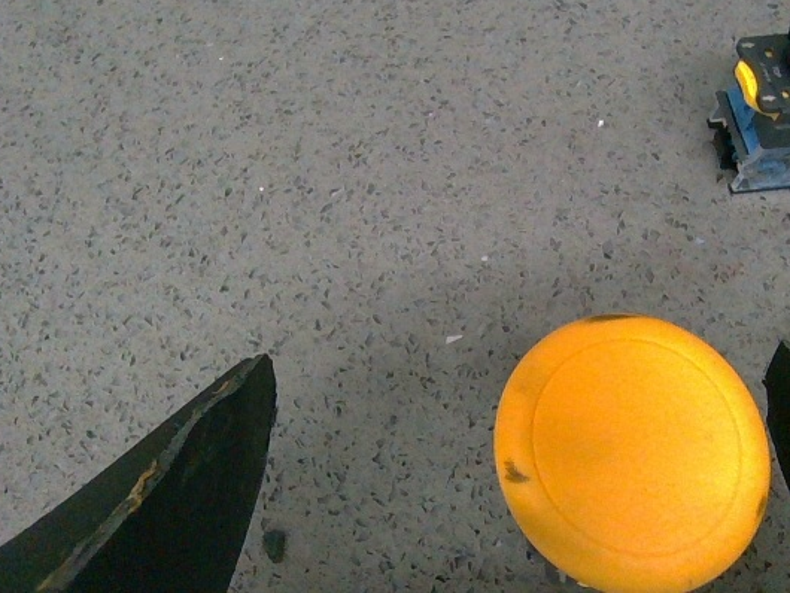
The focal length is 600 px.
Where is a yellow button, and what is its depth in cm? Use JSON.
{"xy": [632, 459], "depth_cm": 8.2}
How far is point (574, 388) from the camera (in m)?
0.087
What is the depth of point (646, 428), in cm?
8.4
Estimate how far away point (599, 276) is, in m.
0.174
